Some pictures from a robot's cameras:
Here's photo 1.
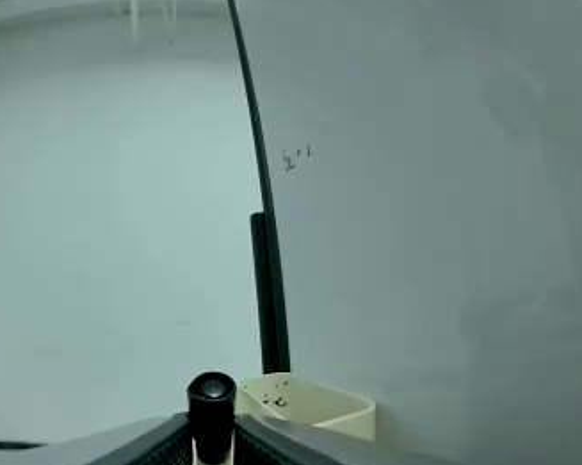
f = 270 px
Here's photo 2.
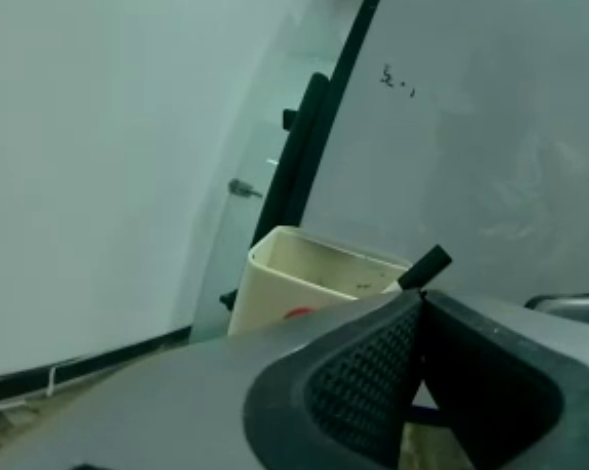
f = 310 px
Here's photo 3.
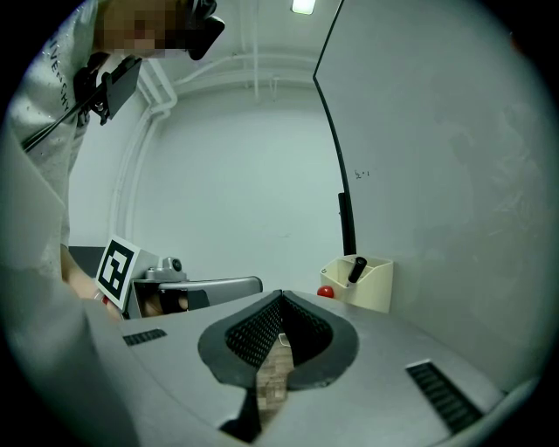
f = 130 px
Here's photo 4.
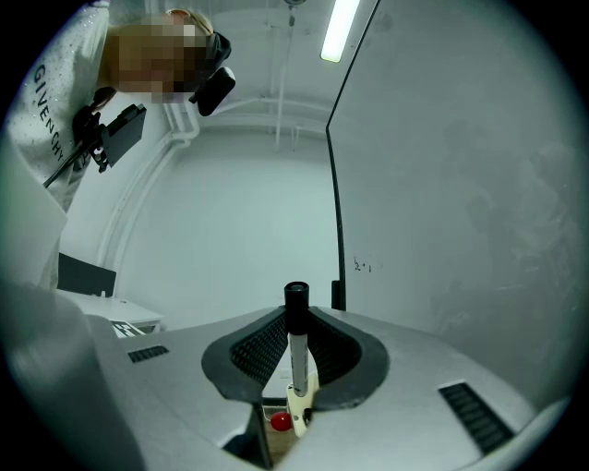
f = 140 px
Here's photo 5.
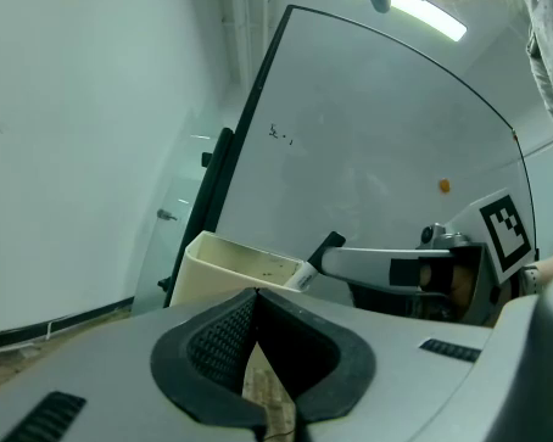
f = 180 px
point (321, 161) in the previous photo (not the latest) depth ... 2.105 m
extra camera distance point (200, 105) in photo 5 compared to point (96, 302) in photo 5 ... 0.822 m
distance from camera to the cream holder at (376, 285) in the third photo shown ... 0.181 m
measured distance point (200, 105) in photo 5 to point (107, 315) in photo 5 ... 2.617 m
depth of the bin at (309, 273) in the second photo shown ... 0.277 m
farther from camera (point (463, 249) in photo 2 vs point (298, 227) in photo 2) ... point (298, 227) in photo 2
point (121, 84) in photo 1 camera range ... 1.564 m
